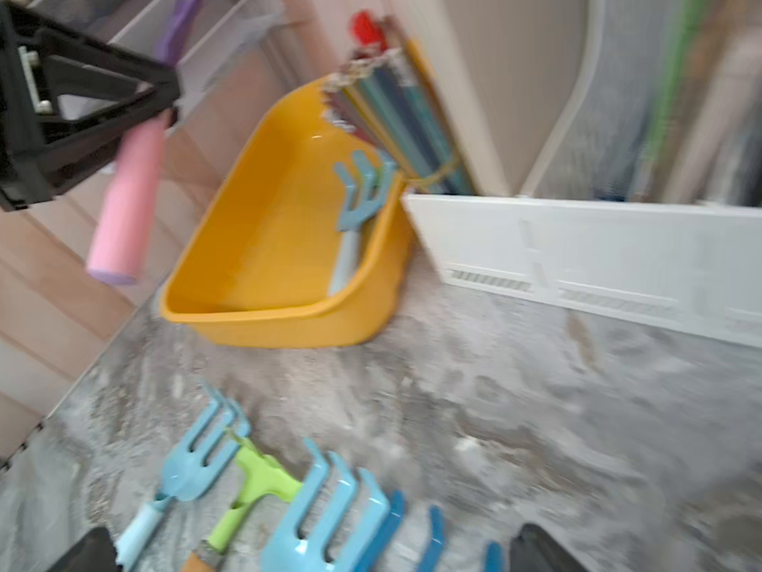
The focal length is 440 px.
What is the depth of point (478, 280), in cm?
33.5
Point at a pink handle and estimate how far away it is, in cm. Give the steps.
Location: (120, 242)
Endpoints: (109, 283), (153, 119)
Apparent span = sqrt((153 - 109)^2 + (283 - 119)^2) = 170 px
Physical span ≈ 8.3 cm
Distance = focal length * physical span / apparent span = 440 * 8.3 / 170 = 21.5 cm
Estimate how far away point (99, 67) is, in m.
0.22
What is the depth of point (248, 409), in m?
0.40
